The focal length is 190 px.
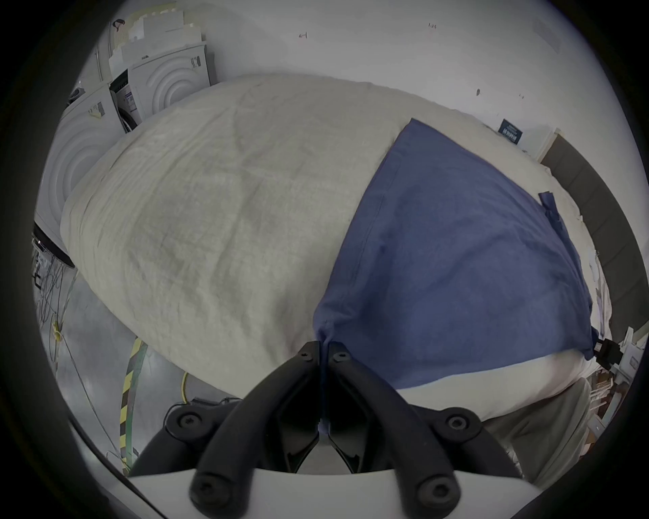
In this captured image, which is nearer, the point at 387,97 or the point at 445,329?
the point at 445,329

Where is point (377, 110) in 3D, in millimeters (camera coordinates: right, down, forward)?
(123, -350, 349)

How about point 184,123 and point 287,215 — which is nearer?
point 287,215

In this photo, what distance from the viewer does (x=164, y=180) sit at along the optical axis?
20.1 centimetres

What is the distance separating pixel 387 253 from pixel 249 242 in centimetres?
12.4

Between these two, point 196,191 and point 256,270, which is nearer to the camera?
point 256,270

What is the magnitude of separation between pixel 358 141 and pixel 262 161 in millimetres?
149

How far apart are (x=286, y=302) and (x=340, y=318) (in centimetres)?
4.1

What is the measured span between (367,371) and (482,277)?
189 millimetres

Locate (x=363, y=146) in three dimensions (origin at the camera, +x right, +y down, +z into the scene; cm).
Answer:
(5.9, -17.3, 25.3)

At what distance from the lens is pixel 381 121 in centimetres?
31.3

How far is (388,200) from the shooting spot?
19.6 cm

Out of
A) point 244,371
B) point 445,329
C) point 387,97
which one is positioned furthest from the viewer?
point 387,97

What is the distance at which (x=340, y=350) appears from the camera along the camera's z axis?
92mm

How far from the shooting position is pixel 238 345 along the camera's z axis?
0.401 feet

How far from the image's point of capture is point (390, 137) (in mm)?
278

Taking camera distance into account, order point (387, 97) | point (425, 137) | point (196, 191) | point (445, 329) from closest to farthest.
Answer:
point (445, 329) → point (196, 191) → point (425, 137) → point (387, 97)

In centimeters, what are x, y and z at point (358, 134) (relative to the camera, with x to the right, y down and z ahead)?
(5.5, -21.0, 27.2)

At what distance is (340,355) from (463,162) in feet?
1.268

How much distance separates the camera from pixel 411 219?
0.191 m

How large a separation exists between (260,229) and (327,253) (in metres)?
0.065

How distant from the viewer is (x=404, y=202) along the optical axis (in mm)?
200

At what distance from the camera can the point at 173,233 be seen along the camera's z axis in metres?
0.160
